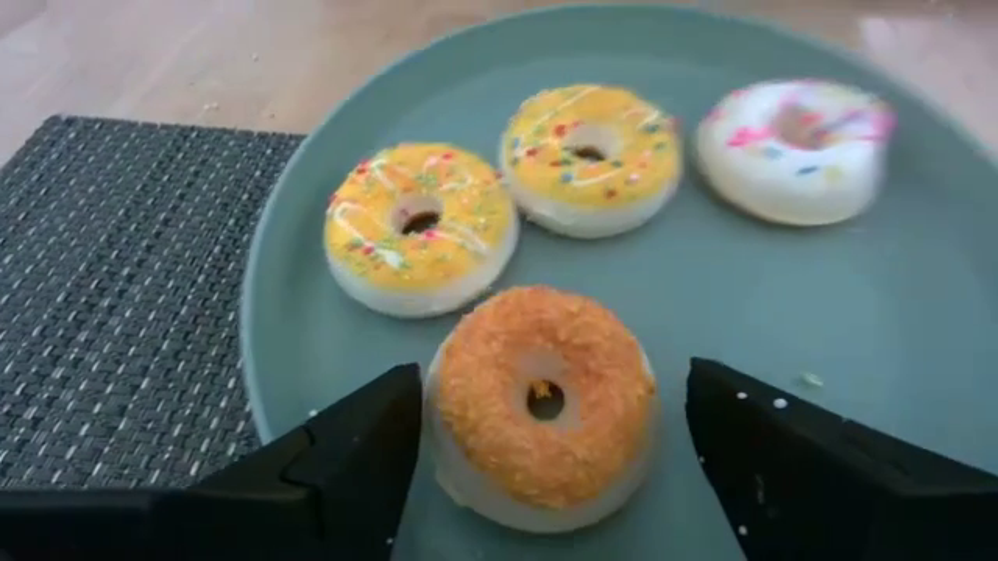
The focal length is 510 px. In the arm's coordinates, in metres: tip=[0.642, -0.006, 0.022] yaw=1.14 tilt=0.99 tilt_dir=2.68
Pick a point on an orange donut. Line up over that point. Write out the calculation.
Orange donut: pixel (543, 396)
Where the gripper would land: (550, 374)
Gap right in the image ≈ -0.003 m
Gap up in the image ≈ -0.008 m
Image right, in the arm's axes = (cos(yaw), sin(yaw)) = (cos(1.14), sin(1.14)) = (0.418, 0.909)
Image up, in the arm's axes = (-sin(yaw), cos(yaw)) = (-0.909, 0.418)
Move = gap right × image right + gap up × image up = -0.003 × (0.418, 0.909) + (-0.008) × (-0.909, 0.418) = (0.006, -0.006) m
Goal = tip + move = (0.642, -0.006) + (0.006, -0.006) = (0.648, -0.012) m
Distance to move = √(0.006² + (-0.006)²) = 0.008 m
Lined up before the move (within 0.02 m)? 0.008 < 0.02, so yes
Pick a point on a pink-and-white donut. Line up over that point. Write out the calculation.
Pink-and-white donut: pixel (796, 148)
Where the gripper would land: (550, 374)
Gap right in the image ≈ 0.065 m
Gap up in the image ≈ 0.056 m
Image right, in the arm's axes = (cos(yaw), sin(yaw)) = (cos(1.14), sin(1.14)) = (0.418, 0.909)
Image up, in the arm's axes = (-sin(yaw), cos(yaw)) = (-0.909, 0.418)
Move = gap right × image right + gap up × image up = 0.065 × (0.418, 0.909) + 0.056 × (-0.909, 0.418) = (-0.024, 0.082) m
Goal = tip + move = (0.642, -0.006) + (-0.024, 0.082) = (0.618, 0.076) m
Distance to move = √((-0.024)² + 0.082²) = 0.085 m
Lined up before the move (within 0.02 m)? 0.085 ≥ 0.02, so no
